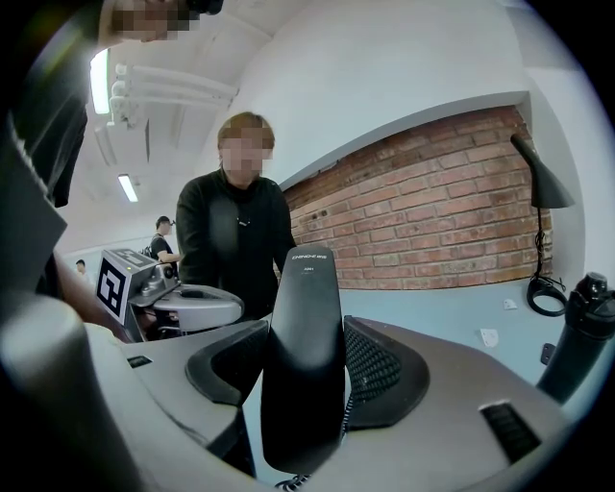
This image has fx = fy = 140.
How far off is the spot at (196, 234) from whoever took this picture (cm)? 45.3 centimetres.
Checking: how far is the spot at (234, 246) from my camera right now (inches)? 22.2 inches.
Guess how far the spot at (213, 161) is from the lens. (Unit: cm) 156.9 centimetres.
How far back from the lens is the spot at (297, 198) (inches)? 36.4 inches.
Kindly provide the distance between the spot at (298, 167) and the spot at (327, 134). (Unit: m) 0.218 metres.
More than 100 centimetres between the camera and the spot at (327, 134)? No.
